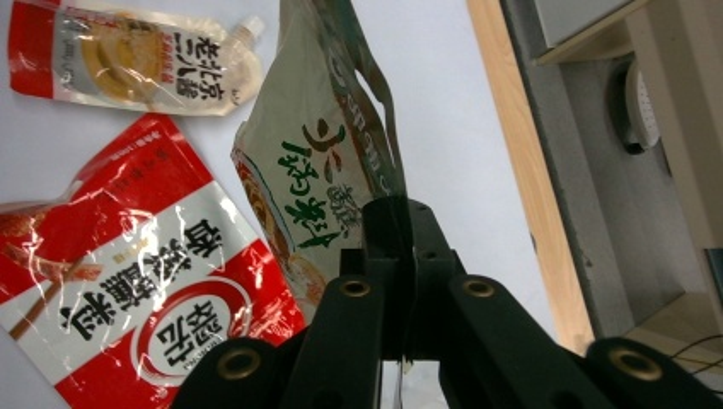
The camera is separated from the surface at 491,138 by 43.8 cm.
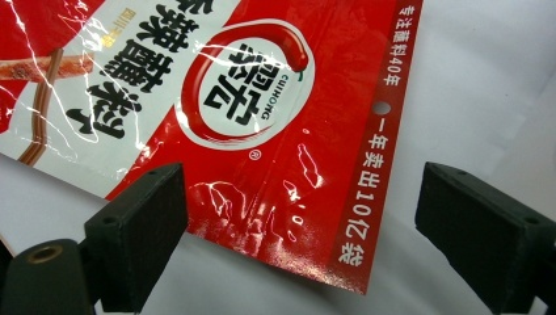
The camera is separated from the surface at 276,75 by 14.3 cm.
